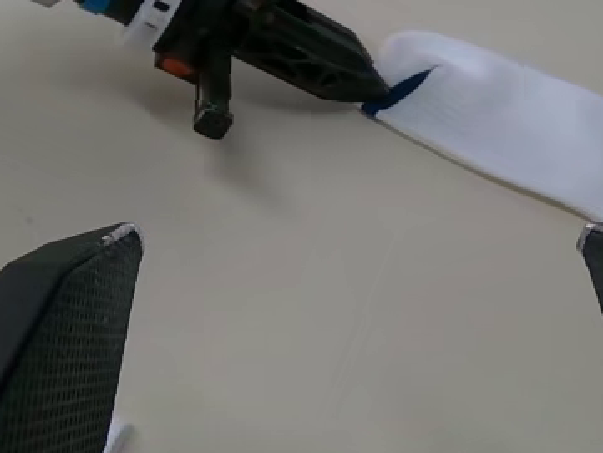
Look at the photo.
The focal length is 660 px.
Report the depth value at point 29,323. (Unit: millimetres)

68 millimetres from the camera.

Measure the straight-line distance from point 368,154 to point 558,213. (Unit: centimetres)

About 9.1 centimetres apart.

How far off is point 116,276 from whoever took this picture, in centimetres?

Depth: 9.4 centimetres.

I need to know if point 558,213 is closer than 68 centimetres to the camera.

Yep.

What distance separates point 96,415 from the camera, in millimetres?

Point 96,415 sits about 85 millimetres away.

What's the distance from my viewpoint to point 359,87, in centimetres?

Depth: 29.3 centimetres.

